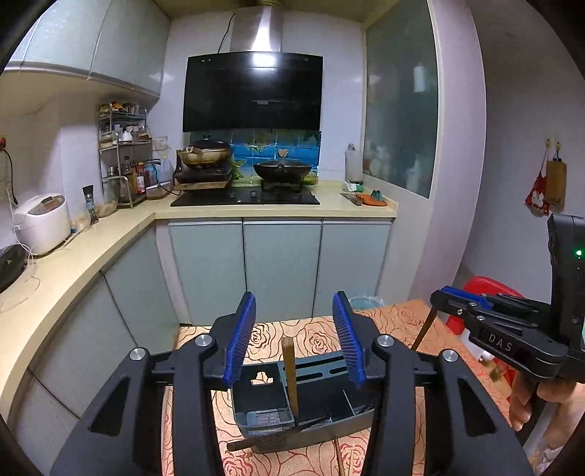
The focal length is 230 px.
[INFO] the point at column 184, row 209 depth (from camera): 0.947 meters
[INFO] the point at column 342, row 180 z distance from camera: 1.531 meters
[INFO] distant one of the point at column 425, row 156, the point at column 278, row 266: the point at column 278, row 266
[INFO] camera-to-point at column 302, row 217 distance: 1.021 meters
